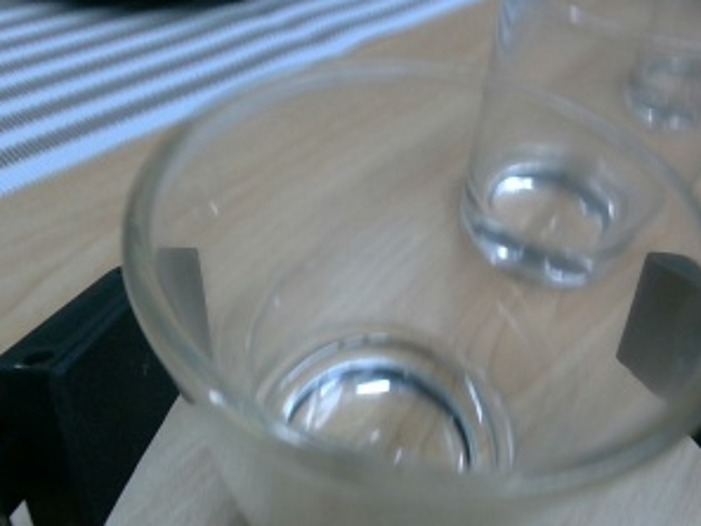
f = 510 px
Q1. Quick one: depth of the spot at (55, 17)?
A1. about 27.9 centimetres

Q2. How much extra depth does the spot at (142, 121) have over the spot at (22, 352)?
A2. about 15.6 centimetres

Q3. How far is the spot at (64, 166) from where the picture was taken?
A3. about 19.7 centimetres

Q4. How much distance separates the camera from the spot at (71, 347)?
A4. about 6.5 centimetres

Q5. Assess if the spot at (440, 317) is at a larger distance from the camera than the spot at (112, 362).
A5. yes

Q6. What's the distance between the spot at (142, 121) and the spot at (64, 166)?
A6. about 3.8 centimetres

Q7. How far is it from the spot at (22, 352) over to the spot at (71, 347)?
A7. about 0.5 centimetres

